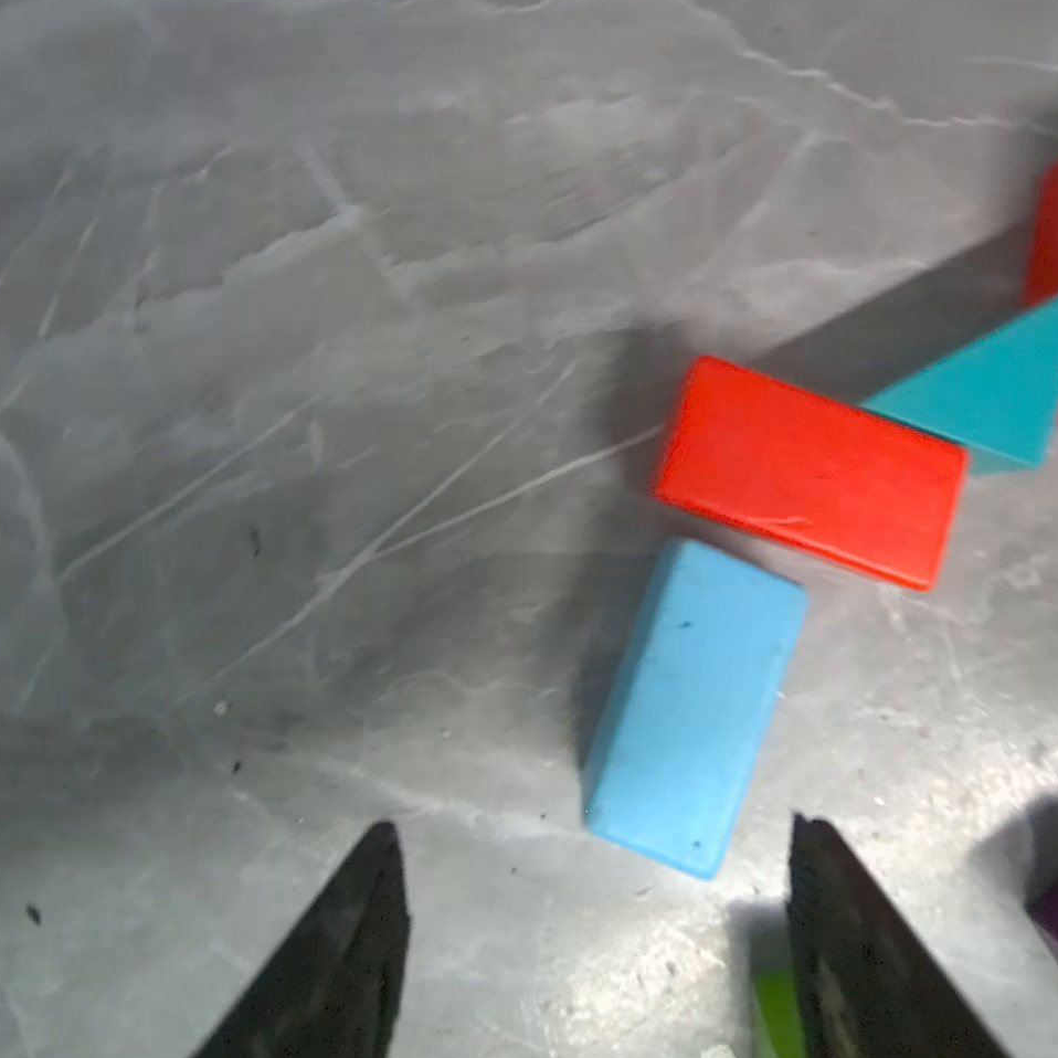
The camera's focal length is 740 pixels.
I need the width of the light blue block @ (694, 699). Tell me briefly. Just about 3.1 centimeters.
